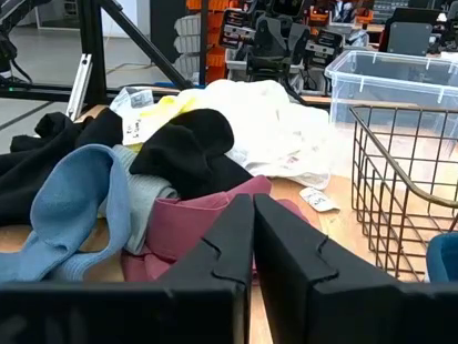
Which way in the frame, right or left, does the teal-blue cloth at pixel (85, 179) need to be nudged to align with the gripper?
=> right
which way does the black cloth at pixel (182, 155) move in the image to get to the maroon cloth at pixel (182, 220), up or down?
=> down
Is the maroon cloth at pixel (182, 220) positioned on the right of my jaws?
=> nope
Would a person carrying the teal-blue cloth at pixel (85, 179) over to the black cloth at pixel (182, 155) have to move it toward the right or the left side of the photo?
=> right
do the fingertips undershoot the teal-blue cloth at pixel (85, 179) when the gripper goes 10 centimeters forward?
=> yep
